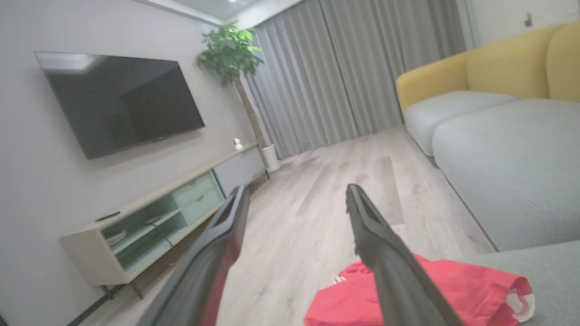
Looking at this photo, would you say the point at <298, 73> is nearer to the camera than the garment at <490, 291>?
nope
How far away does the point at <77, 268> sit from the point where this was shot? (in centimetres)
Somewhere near 144 cm.
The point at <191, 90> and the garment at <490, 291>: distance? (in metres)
Around 3.00 m, point to point.
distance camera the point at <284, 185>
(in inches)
Close to 104 in.
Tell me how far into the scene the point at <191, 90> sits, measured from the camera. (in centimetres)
Looks like 277 cm.
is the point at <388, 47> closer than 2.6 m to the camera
nope
